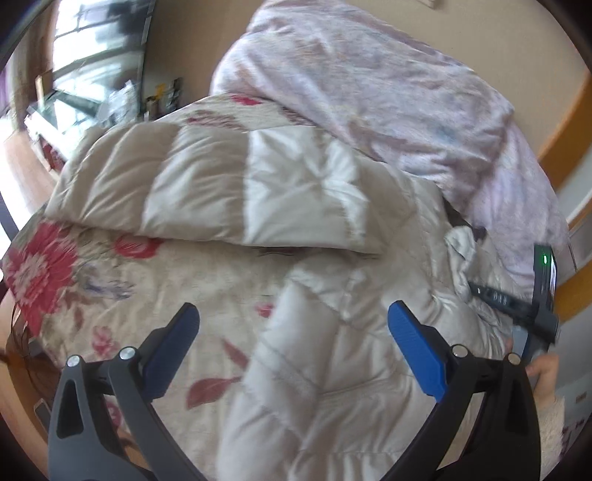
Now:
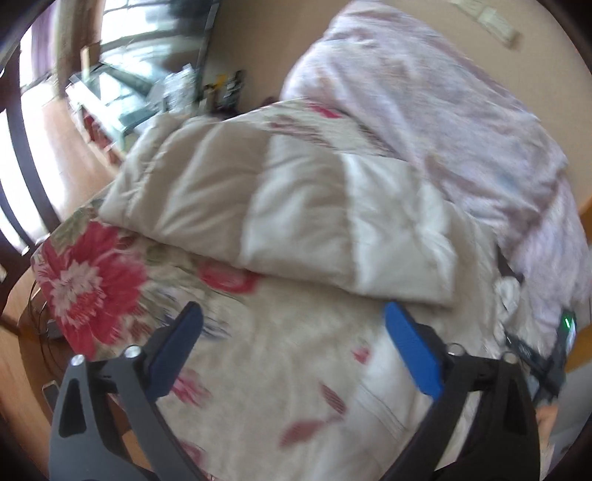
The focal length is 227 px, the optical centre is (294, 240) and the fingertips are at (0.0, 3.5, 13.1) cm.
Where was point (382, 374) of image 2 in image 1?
[280, 326]
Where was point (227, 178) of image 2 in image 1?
[134, 166]
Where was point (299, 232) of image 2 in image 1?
[185, 199]
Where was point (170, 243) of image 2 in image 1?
[92, 225]
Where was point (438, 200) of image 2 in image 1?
[345, 153]
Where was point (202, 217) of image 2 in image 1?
[111, 199]
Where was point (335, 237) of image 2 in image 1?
[221, 198]
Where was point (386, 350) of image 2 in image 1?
[286, 301]
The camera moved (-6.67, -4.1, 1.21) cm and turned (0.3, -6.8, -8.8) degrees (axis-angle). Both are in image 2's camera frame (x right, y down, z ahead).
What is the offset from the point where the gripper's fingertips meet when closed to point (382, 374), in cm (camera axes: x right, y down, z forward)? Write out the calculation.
Same point in image 1: (280, 326)
Lens distortion: too large to triangulate
Depth ≈ 13.8 cm
Right of the camera ≈ 6.6 cm
Down from the camera ≈ 9.9 cm
Offset = (right, down, depth) - fingertips = (6.6, 9.9, 13.8) - (0.0, 3.5, 13.1) = (6.6, 6.4, 0.7) cm
Between the fingers? no
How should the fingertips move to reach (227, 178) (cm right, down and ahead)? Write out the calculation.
Same point in image 1: (134, 166)
Lens distortion: too large to triangulate
Depth ≈ 17.4 cm
Right of the camera ≈ -5.4 cm
Down from the camera ≈ -5.1 cm
Offset = (right, down, depth) - fingertips = (-5.4, -5.1, 17.4) - (0.0, 3.5, 13.1) = (-5.4, -8.6, 4.3) cm
Between the fingers? no
